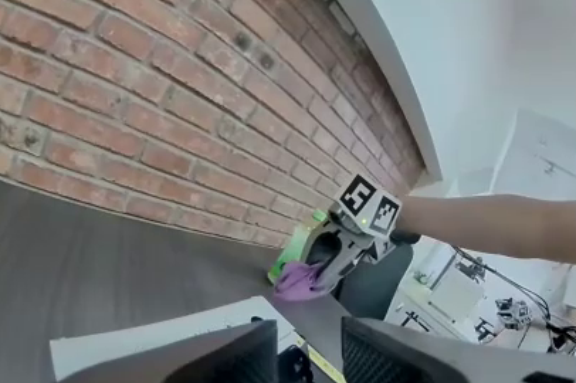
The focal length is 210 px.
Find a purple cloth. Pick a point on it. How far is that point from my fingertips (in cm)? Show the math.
Where the fingertips would meet: at (321, 315), depth ≈ 11.0 cm
Purple cloth: at (297, 280), depth ≈ 31.6 cm
Forward = object depth - fingertip depth = 31.6 - 11.0 = 20.6 cm
Right of the fingertips ≈ -2.2 cm
Down from the fingertips ≈ 4.2 cm
Total distance = √(forward² + right² + down²) = √(20.6² + (-2.2)² + 4.2²) = 21.1 cm
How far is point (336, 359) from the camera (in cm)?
37.9
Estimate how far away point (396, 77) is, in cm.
55.5
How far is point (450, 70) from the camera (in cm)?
62.1
